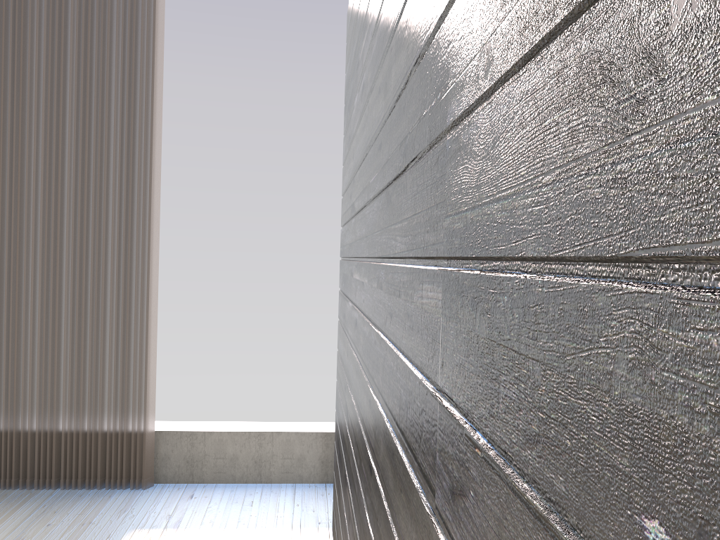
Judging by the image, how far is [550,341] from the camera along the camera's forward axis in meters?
0.34

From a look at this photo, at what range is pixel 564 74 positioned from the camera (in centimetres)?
32

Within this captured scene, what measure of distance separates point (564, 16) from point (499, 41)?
0.39 feet

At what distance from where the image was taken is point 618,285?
0.27 m

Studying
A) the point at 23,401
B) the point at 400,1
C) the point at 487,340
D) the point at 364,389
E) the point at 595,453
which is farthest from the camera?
the point at 23,401

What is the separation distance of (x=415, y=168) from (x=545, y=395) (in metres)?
0.49

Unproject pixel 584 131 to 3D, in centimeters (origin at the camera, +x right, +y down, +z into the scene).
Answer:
(11, -7, 30)

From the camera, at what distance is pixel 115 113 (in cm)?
294

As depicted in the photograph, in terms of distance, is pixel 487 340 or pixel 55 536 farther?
pixel 55 536

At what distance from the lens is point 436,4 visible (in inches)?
26.5

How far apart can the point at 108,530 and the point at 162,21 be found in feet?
7.54

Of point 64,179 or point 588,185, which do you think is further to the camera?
point 64,179

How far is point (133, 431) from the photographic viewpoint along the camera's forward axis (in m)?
2.98

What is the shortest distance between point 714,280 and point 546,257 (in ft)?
0.45

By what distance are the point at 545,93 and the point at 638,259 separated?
138 mm

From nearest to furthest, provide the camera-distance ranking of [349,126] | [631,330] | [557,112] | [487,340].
[631,330], [557,112], [487,340], [349,126]

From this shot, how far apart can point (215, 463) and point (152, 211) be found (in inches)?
50.2

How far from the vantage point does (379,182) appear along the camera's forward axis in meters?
1.19

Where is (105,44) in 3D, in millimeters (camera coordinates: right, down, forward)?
(-1202, -1065, 2948)

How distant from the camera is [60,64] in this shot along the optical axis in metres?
2.92

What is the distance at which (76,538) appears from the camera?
2.46 meters

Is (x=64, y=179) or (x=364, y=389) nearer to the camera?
(x=364, y=389)

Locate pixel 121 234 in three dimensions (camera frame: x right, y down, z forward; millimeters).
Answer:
(-1135, -169, 2972)
